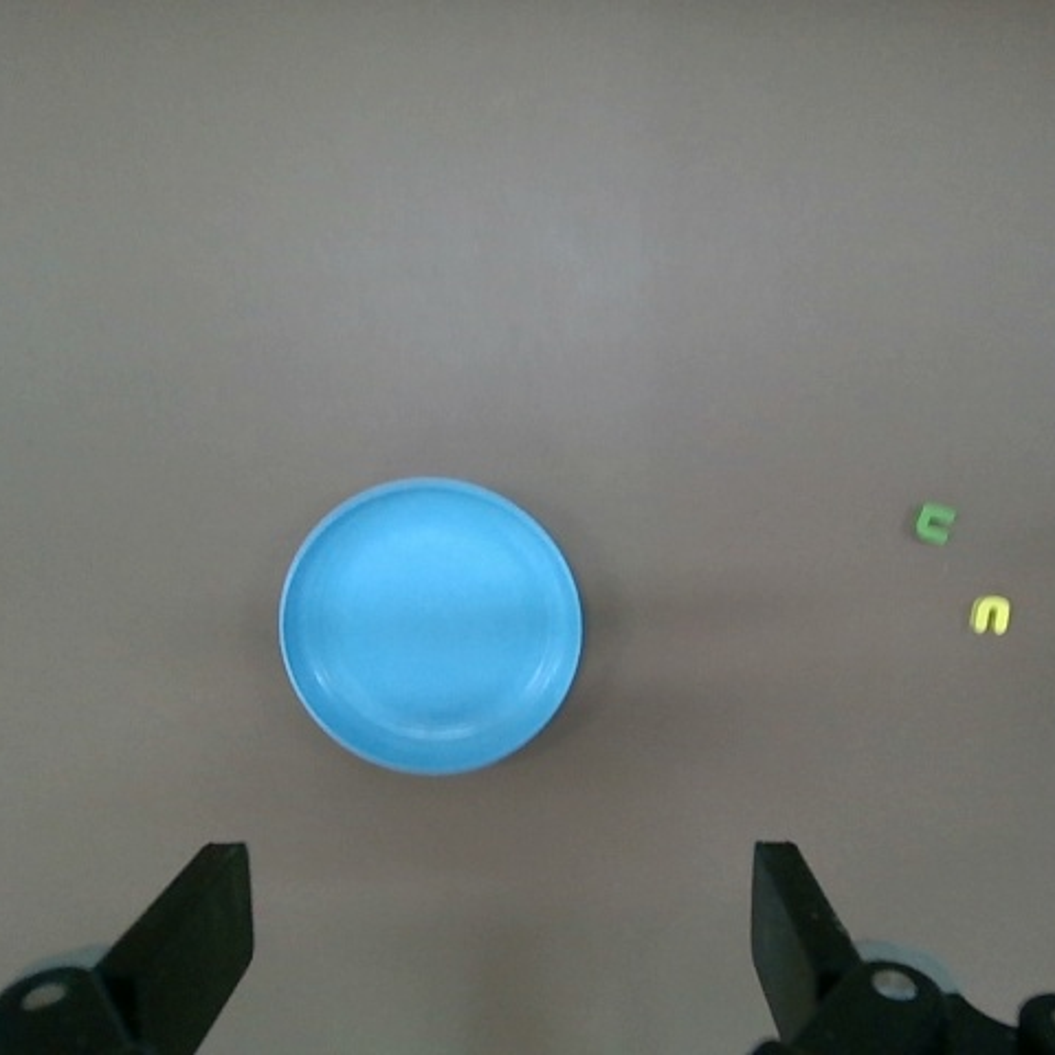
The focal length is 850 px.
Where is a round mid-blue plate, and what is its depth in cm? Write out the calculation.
Location: (431, 605)
Endpoints: (280, 627), (581, 627)
Size in pixels = 581 − 280 = 301 px
Actual size ≈ 19.7 cm
Distance from the camera = focal length × actual size ÷ size in pixels = 850 × 19.7 ÷ 301 = 55.6 cm
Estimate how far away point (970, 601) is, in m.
0.592
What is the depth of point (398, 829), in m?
0.603
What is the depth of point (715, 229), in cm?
55.1
